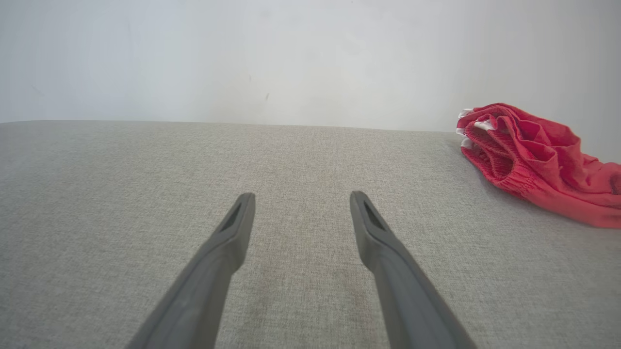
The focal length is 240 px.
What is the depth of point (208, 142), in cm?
29.4
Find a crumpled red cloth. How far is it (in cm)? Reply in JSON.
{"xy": [533, 160], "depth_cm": 17.9}
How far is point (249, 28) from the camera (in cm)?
42.0
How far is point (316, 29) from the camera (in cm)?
41.3
